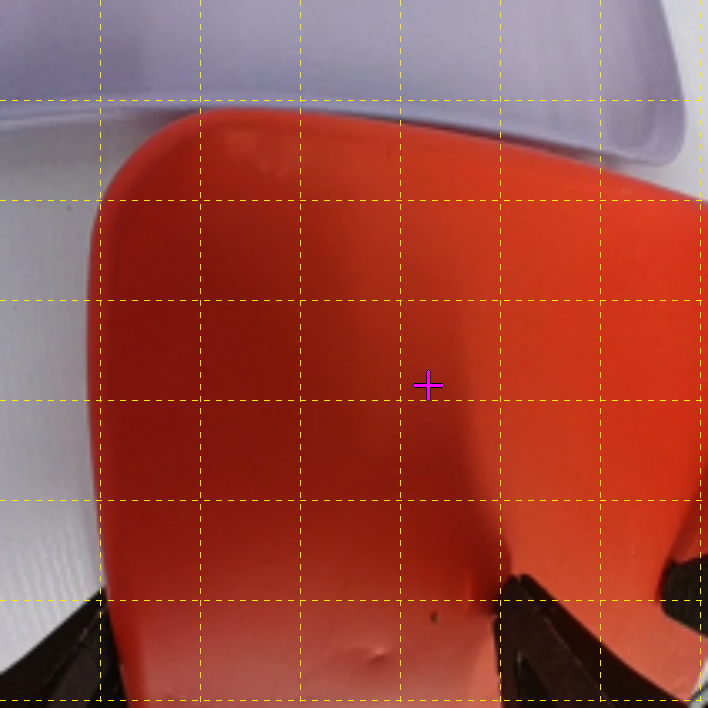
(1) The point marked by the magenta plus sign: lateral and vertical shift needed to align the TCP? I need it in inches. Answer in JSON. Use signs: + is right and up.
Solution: {"right_in": 0.7, "up_in": 1.9}
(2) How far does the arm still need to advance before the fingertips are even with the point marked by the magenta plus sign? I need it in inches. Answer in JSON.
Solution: {"value_in": 0.3}
